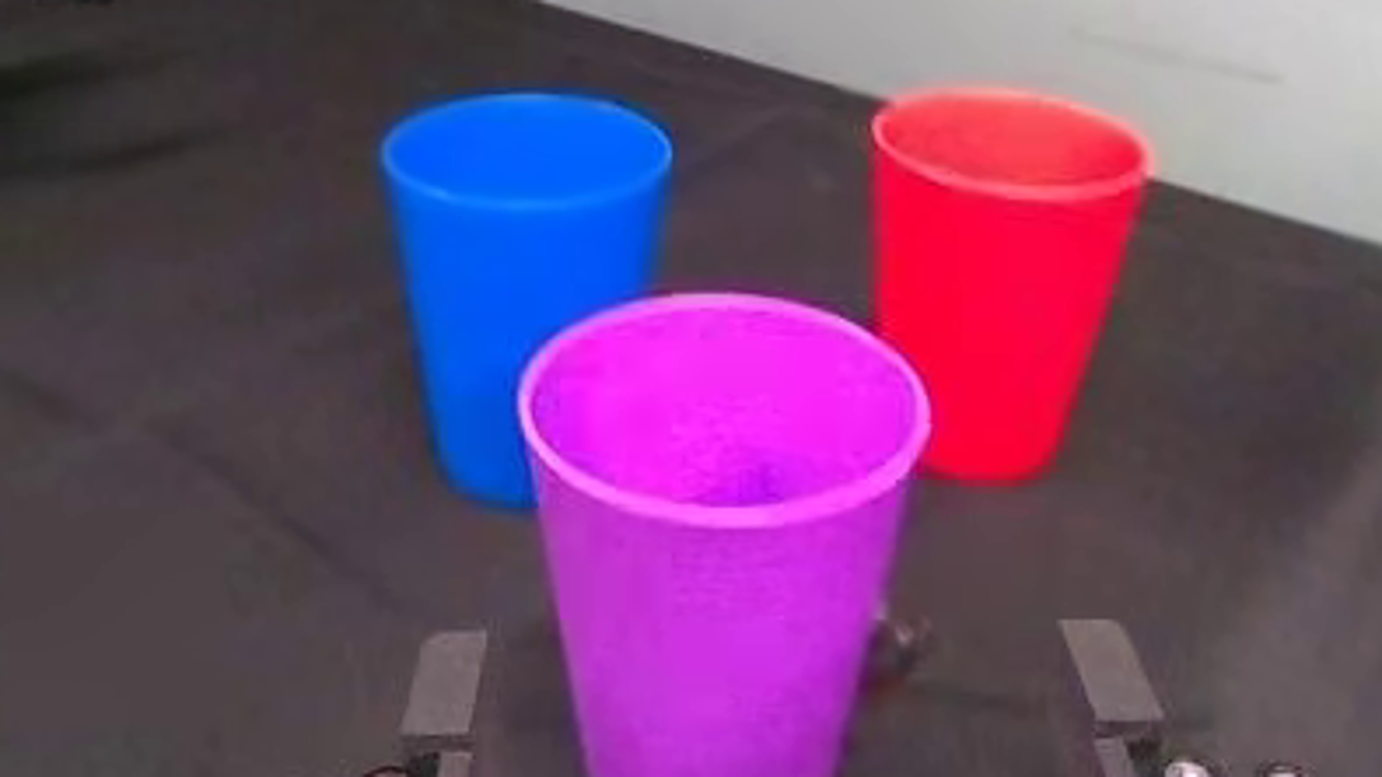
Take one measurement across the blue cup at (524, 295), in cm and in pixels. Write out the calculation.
Real size ~ 5.5 cm
Edges: (411, 318), (655, 270)
Apparent size = sqrt((655 - 411)**2 + (318 - 270)**2) = 249 px
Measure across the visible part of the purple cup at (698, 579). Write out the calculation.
Real size ~ 5.2 cm
Edges: (551, 579), (890, 579)
Apparent size = 890 - 551 = 339 px
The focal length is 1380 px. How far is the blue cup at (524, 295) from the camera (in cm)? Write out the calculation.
Depth = focal length * real size / apparent size = 1380 * 5.5 / 249 = 30.5 cm
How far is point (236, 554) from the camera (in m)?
0.302
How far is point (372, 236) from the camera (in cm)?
44.6
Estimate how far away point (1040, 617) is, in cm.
29.5
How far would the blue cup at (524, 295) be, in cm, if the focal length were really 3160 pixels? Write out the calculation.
Depth = focal length * real size / apparent size = 3160 * 5.5 / 249 = 69.8 cm
